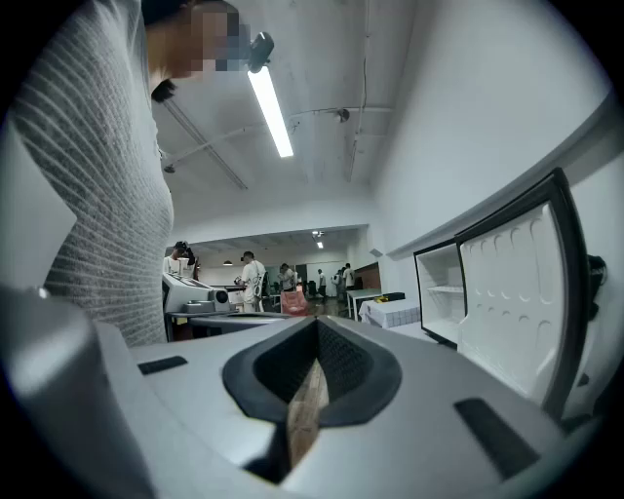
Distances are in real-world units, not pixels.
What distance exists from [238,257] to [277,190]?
9.233 ft

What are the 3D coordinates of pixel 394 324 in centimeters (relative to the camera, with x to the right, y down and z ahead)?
(77.3, 77.7, 126.0)

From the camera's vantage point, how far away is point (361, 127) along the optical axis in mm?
1688

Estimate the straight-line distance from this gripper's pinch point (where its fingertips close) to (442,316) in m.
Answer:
1.011

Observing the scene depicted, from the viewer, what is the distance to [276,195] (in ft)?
10.371

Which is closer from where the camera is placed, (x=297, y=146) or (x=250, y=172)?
(x=297, y=146)

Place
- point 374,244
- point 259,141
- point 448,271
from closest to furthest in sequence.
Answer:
point 448,271
point 259,141
point 374,244

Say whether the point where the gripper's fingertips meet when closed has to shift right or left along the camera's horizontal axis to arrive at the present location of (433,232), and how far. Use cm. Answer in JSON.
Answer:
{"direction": "right", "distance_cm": 122.4}

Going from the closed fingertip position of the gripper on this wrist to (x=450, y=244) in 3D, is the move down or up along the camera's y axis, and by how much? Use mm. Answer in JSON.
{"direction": "up", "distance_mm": 59}

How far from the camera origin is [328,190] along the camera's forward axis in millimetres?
3098

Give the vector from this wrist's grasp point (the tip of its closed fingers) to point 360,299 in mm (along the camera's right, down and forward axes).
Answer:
(906, 1052, 2738)

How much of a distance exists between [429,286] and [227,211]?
384.7cm

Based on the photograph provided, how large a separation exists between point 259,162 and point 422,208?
2842 mm

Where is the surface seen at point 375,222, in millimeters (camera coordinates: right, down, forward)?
(1205, -466, 2841)

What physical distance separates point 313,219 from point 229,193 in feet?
7.470

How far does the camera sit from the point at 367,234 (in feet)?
10.057

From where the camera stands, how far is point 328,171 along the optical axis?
2979 mm

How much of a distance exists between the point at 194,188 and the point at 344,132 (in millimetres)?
3701

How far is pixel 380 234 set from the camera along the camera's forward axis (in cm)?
277.3

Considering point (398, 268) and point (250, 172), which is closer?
point (398, 268)

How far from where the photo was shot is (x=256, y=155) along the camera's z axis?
2384mm

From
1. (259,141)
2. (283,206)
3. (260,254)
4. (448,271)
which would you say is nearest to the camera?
(448,271)

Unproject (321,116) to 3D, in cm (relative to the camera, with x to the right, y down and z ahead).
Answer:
(7.0, -182.6, 168.5)

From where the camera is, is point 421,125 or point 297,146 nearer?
point 421,125

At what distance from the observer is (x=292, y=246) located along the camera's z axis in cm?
525.2

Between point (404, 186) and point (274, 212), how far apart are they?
247.8cm

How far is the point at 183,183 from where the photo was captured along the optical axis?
105.66 inches
